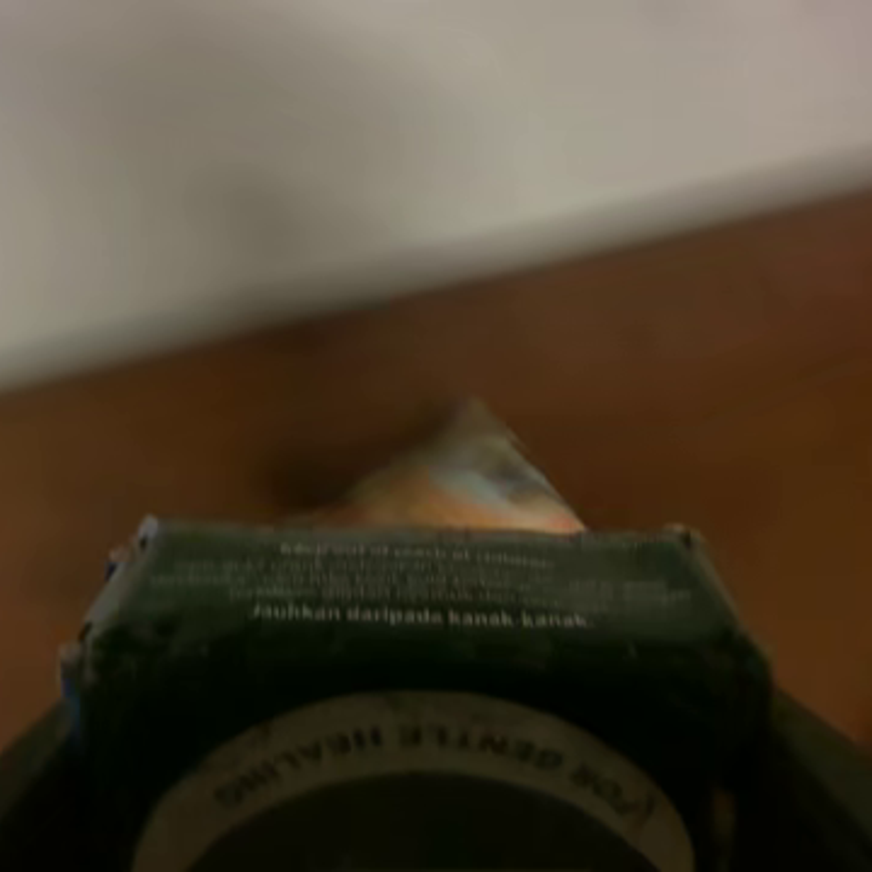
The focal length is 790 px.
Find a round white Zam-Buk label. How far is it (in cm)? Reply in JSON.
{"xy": [386, 778], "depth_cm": 6.7}
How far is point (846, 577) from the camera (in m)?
0.350
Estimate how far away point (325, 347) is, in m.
0.349
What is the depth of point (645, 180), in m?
0.393
